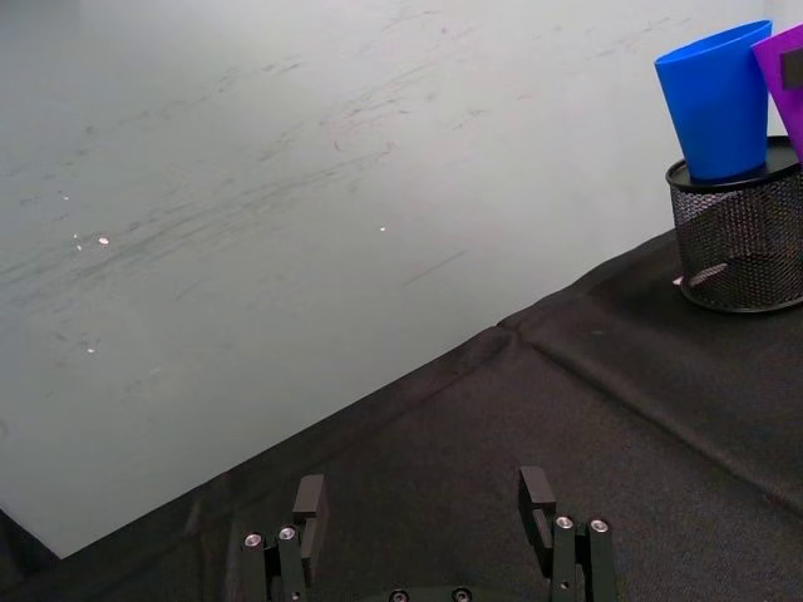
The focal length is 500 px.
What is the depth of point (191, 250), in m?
0.628
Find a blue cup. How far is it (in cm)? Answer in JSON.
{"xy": [712, 82], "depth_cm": 29.0}
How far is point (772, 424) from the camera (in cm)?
26.4
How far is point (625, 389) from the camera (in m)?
0.326
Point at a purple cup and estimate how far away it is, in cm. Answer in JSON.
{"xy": [768, 50], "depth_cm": 27.2}
